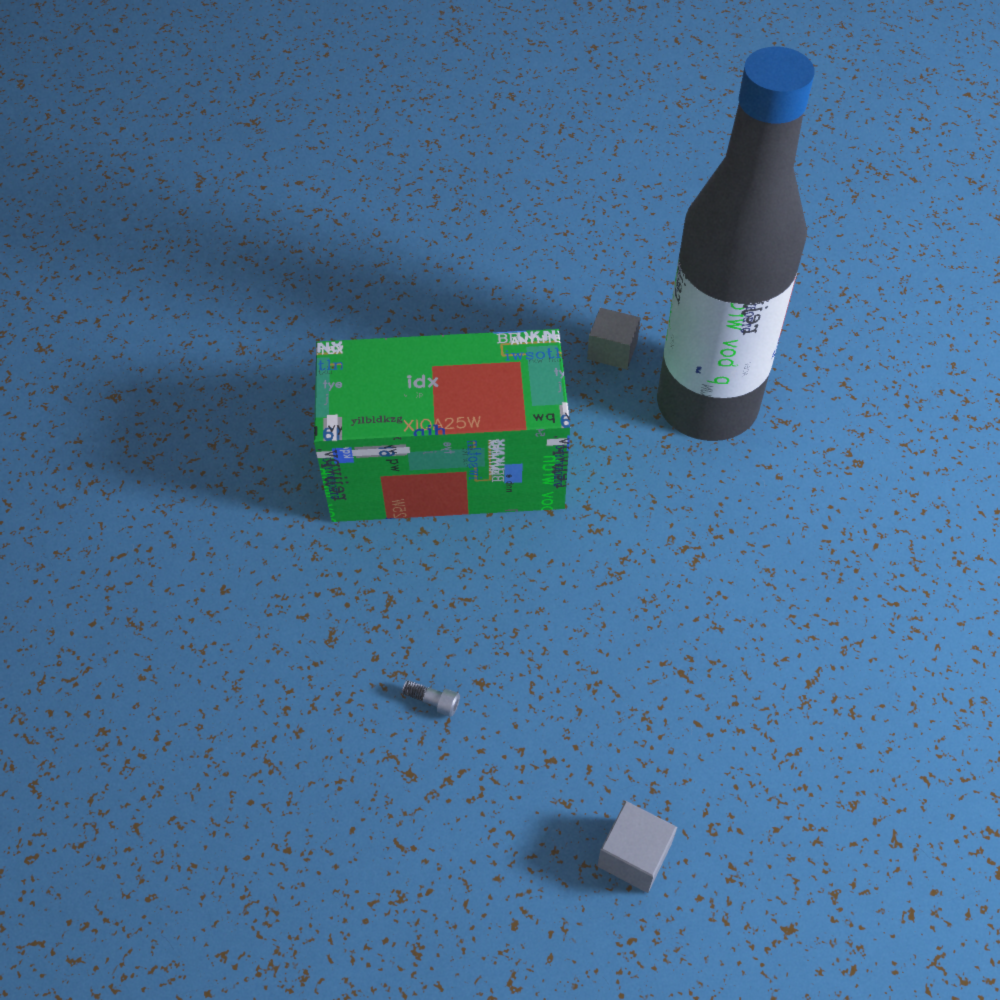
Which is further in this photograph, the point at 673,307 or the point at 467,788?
the point at 673,307

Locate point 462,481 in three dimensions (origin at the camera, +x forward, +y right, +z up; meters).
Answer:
(0.661, -0.020, 0.010)

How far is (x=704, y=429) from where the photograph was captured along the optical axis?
2.322ft

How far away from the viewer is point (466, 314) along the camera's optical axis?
77.0 centimetres

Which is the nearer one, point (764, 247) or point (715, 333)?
point (764, 247)

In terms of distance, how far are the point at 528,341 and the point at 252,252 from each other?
236mm

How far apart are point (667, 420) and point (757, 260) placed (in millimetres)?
145

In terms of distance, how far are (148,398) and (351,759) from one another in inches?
10.27

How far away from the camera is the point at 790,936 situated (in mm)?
564

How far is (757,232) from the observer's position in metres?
0.588

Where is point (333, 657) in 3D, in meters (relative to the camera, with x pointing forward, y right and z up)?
(0.642, -0.085, -0.081)

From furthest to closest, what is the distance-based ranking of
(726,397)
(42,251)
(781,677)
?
(42,251), (726,397), (781,677)

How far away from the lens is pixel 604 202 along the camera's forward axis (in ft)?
2.700

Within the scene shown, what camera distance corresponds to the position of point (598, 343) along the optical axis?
0.734 metres

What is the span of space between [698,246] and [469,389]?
13.4cm

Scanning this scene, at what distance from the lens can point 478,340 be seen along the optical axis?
2.159 feet

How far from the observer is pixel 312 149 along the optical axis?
2.798 ft
